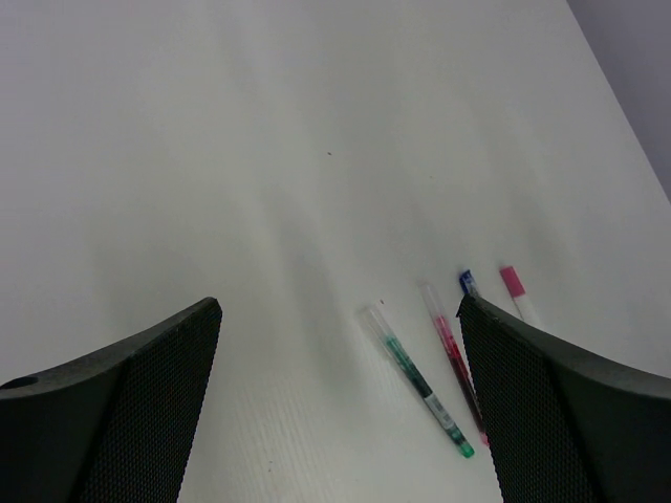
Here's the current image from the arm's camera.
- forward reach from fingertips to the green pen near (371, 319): 8.8 cm
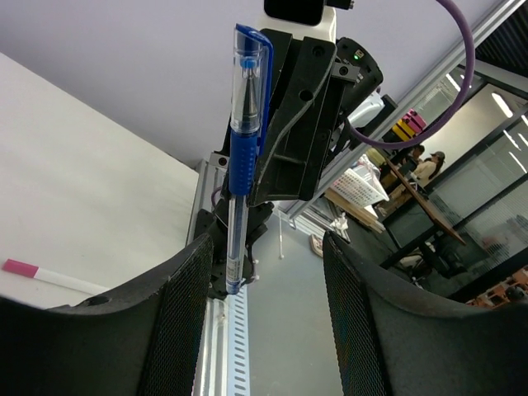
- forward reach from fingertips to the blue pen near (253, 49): 1.7 cm
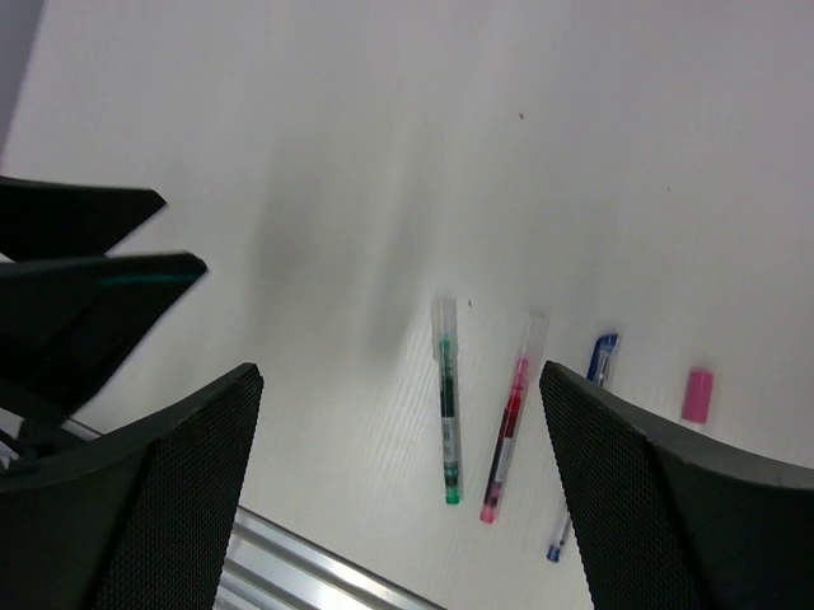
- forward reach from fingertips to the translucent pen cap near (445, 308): 14.9 cm
